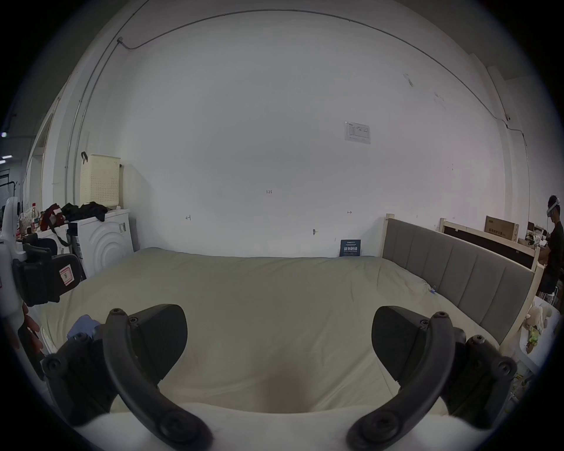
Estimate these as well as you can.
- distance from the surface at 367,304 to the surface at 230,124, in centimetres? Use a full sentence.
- The vector from the surface at 367,304 to the surface at 230,124 has a length of 138.8 cm.
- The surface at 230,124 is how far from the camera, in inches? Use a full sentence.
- Seen from the camera, the surface at 230,124 lies at a depth of 41.3 in.
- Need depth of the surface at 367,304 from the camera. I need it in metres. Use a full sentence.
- In camera coordinates, the surface at 367,304 has a depth of 0.607 m.
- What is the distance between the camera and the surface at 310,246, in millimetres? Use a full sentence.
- The surface at 310,246 has a depth from the camera of 1232 mm.
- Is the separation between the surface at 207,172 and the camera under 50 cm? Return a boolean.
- False
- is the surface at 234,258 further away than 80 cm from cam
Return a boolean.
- True
